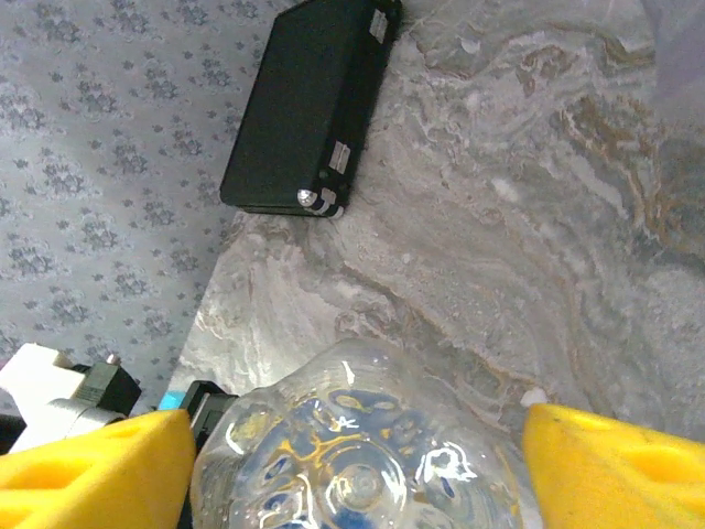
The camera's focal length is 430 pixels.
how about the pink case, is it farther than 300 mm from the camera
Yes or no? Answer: not in this picture
